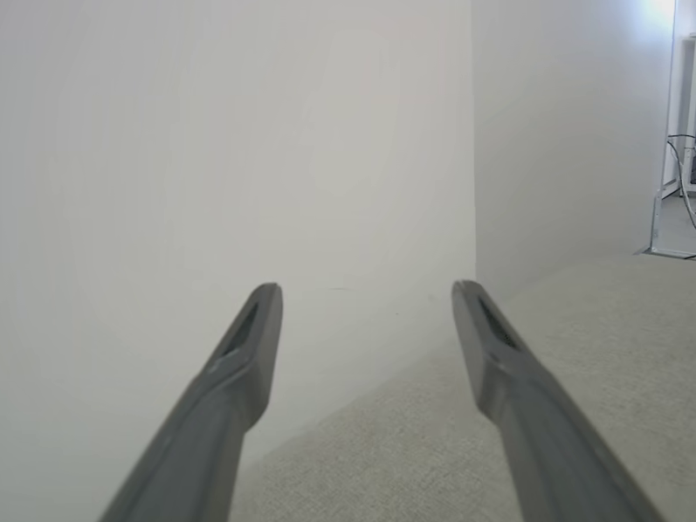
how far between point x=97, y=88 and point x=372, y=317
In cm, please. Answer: about 36.0 centimeters
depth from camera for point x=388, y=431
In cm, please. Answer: about 28.7 centimeters
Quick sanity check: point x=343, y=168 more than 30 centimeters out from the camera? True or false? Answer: true
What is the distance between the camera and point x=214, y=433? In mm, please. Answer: about 70 millimeters
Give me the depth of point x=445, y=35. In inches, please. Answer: about 19.9 inches
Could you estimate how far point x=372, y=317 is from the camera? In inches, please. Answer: about 20.7 inches
